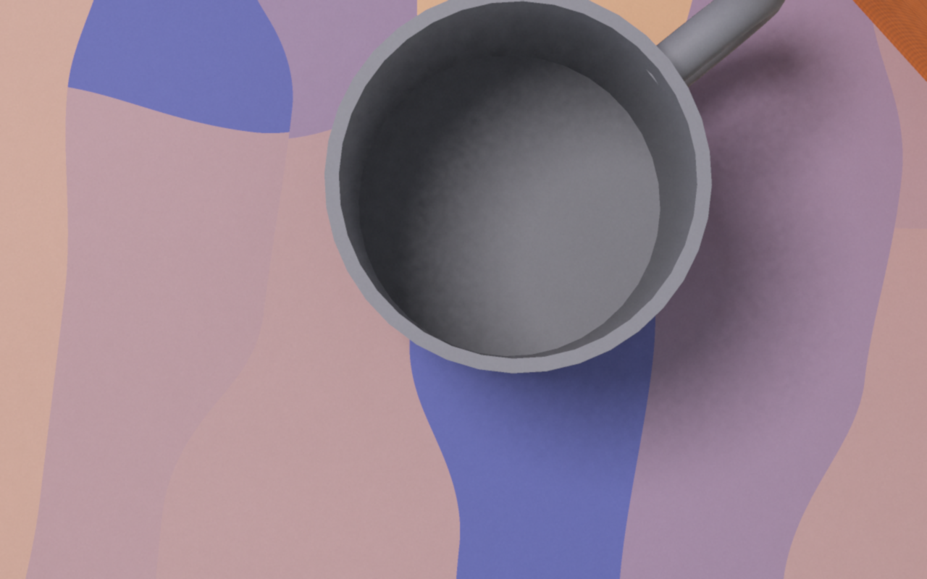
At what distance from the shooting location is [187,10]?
1.519ft

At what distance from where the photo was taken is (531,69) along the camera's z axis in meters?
0.459

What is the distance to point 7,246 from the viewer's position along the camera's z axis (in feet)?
1.514

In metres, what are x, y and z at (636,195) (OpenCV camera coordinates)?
(0.043, -0.023, 0.458)

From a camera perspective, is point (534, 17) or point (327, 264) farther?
point (327, 264)

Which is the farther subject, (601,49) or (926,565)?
(926,565)

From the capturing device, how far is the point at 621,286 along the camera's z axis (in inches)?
17.99

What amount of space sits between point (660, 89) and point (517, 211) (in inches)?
2.80

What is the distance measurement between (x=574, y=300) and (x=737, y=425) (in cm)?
5.1

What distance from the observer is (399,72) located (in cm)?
41.5

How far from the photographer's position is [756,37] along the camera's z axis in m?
0.463

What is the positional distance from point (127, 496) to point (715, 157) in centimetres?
16.9

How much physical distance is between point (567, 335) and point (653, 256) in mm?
29

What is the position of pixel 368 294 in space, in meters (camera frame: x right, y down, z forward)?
(-0.020, 0.001, 0.384)

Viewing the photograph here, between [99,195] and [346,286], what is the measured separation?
6.6 centimetres

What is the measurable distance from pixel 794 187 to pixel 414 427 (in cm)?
11.2

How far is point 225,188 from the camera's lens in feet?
1.515

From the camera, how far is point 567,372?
1.511 ft

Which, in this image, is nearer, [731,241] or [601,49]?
[601,49]

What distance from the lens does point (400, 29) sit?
1.265 ft

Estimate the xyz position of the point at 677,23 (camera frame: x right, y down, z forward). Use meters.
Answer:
(0.054, -0.067, 0.463)
